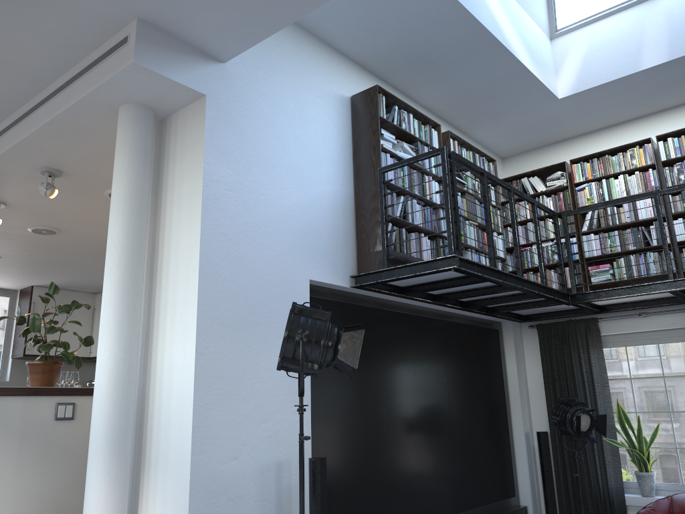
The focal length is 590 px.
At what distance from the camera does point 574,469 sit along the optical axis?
6.21 meters

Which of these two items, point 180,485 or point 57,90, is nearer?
point 180,485

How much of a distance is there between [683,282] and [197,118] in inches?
169

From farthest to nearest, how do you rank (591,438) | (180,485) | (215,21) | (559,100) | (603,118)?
(603,118) > (559,100) > (591,438) > (215,21) > (180,485)

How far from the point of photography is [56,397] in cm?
440

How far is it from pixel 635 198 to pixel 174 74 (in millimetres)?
4266

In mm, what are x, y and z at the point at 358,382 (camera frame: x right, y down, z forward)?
(130, 1182, 4696)

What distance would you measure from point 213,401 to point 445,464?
279 cm

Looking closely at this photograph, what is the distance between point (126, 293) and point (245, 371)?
2.88 feet

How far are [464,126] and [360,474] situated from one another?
13.0 feet

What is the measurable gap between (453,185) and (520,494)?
12.8ft

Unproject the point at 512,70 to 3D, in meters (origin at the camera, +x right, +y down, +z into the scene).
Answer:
(1.61, -1.53, 5.59)

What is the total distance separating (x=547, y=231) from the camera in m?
6.74

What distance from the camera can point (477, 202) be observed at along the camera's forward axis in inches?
241

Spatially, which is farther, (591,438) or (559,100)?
(559,100)

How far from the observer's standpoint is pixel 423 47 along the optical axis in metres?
5.19

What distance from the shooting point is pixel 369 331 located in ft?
16.2

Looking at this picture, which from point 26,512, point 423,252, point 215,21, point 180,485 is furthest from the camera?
point 423,252

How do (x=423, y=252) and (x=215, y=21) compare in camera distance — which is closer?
(x=215, y=21)

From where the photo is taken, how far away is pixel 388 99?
5.27m

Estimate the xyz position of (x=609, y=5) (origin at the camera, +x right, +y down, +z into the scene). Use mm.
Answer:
(2665, -2281, 5927)

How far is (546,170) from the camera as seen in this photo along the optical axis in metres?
7.00

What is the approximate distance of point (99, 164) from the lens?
4.96 m
